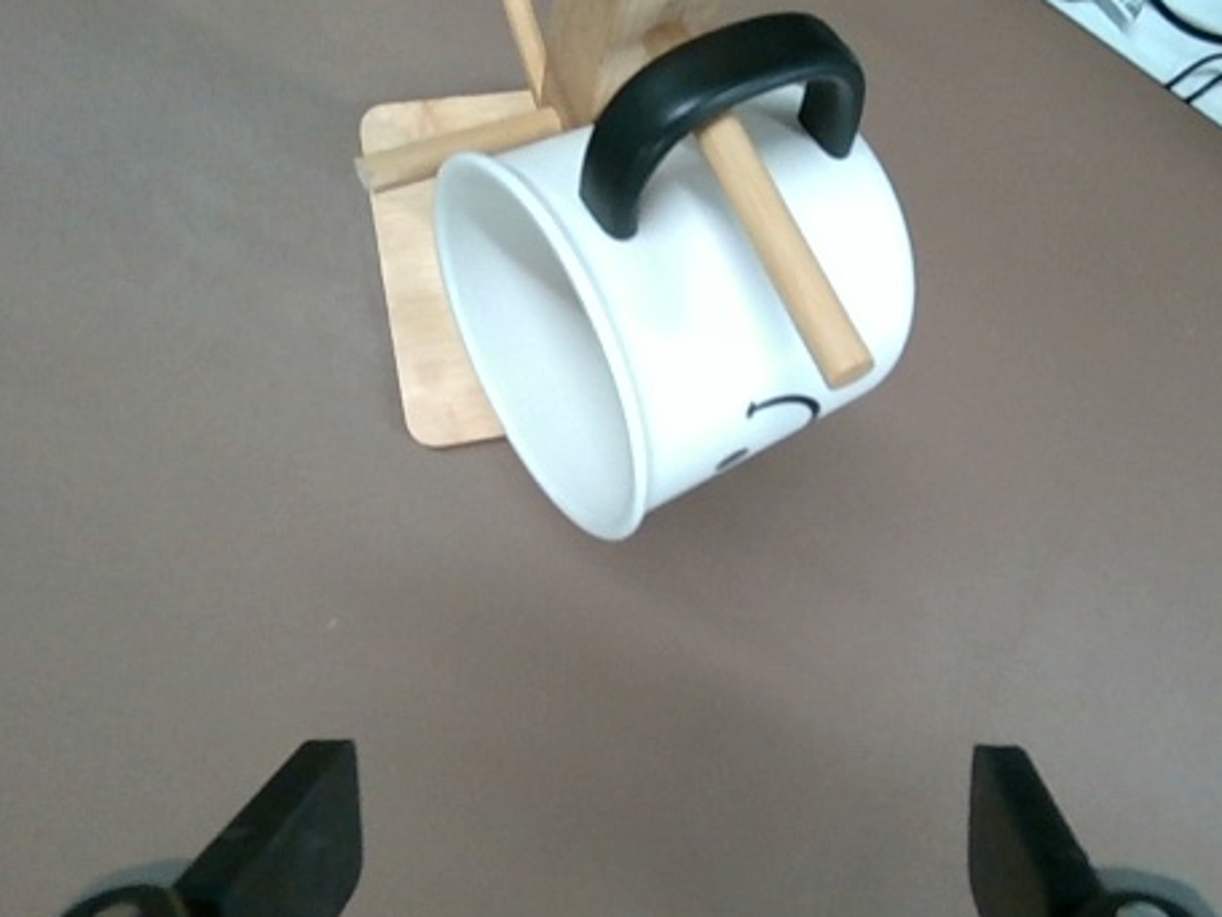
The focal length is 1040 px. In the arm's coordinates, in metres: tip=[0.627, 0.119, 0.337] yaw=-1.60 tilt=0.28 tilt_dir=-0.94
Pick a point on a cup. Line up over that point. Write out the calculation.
Cup: pixel (682, 331)
Going straight down, the gripper lands at: (554, 598)
Offset right in the picture ≈ 0.012 m
Offset up in the picture ≈ 0.081 m
Picture right, in the arm's axes = (cos(yaw), sin(yaw)) = (cos(-1.60), sin(-1.60)) = (-0.029, -1.000)
Picture up, in the arm's axes = (-sin(yaw), cos(yaw)) = (1.000, -0.029)
Move = offset right × picture right + offset up × picture up = 0.012 × (-0.029, -1.000) + 0.081 × (1.000, -0.029) = (0.081, -0.014) m
Target = tip + move = (0.627, 0.119) + (0.081, -0.014) = (0.708, 0.105) m
Distance to move = √(0.081² + (-0.014)²) = 0.082 m
Lined up already (within 0.02 m)? 0.082 ≥ 0.02, so no
